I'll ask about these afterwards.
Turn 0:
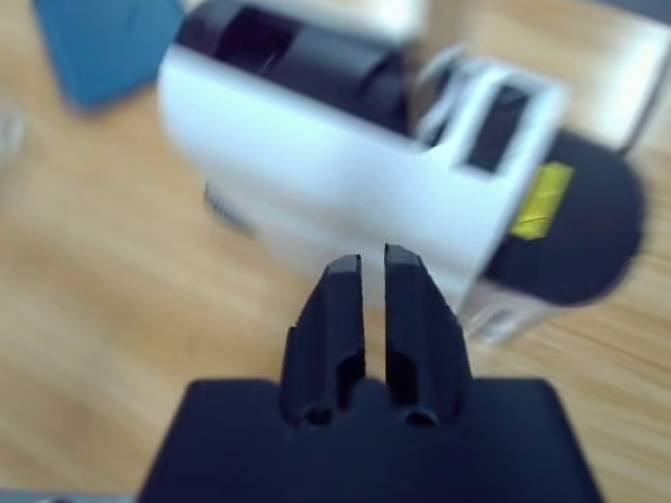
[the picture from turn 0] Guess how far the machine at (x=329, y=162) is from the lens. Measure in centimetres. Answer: 21.1 centimetres.
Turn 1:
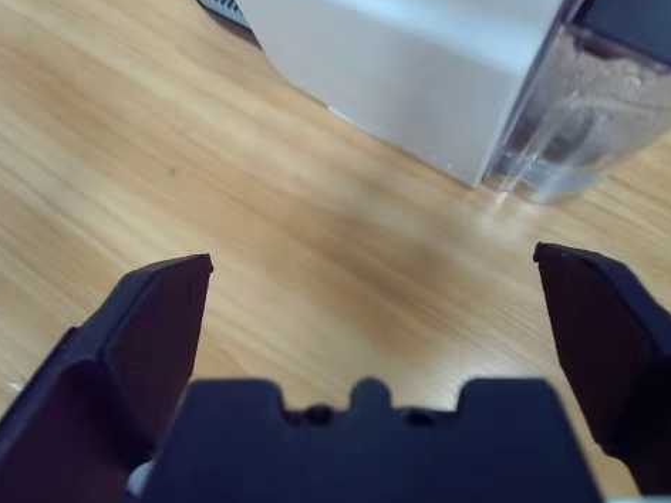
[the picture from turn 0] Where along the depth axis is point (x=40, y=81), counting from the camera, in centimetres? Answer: 53.4 centimetres.
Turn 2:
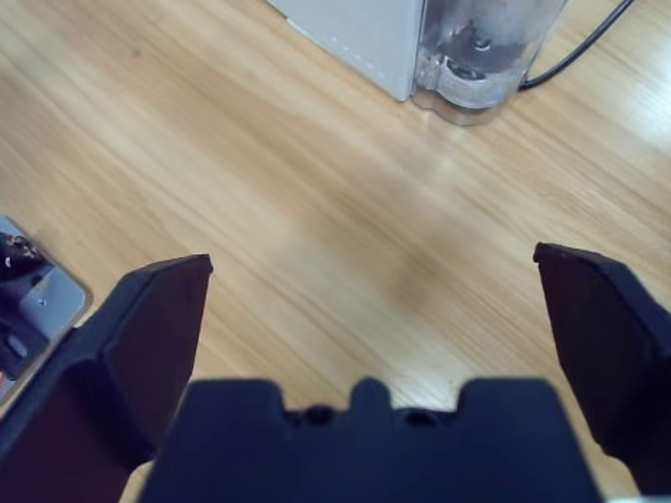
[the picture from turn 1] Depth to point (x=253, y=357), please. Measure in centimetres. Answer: 30.6 centimetres.
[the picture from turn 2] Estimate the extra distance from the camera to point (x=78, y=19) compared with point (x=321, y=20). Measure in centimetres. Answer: 6.3 centimetres.
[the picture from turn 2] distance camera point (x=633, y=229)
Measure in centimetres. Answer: 30.7 centimetres.
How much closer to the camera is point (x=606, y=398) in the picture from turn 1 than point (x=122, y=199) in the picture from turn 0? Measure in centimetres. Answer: 38.5 centimetres.
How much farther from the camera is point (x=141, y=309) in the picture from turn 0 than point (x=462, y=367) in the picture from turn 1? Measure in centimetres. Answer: 14.1 centimetres.
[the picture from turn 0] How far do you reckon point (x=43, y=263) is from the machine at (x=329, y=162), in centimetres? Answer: 38.1 centimetres.
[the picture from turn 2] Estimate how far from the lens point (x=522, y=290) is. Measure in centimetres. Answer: 30.4 centimetres.
